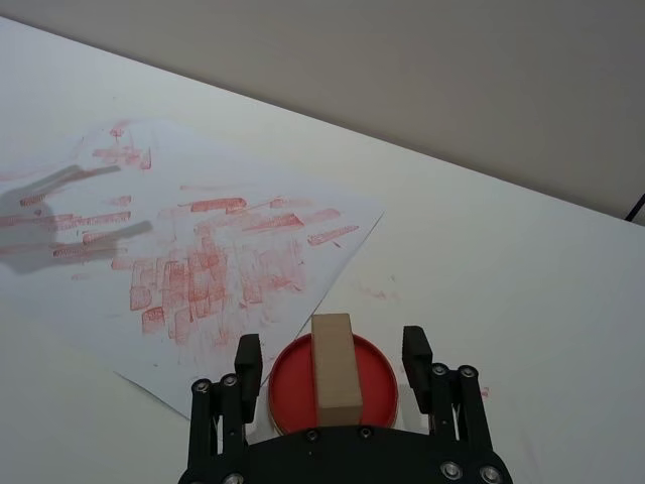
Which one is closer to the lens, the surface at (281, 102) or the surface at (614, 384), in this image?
the surface at (614, 384)
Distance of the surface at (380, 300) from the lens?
~0.257 m
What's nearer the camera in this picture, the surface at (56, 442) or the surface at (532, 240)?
the surface at (56, 442)
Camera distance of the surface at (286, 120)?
~0.416 m
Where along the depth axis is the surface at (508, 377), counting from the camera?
~0.225 m
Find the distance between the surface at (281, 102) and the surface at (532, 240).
~0.294 m
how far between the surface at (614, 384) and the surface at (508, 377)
~0.063 m
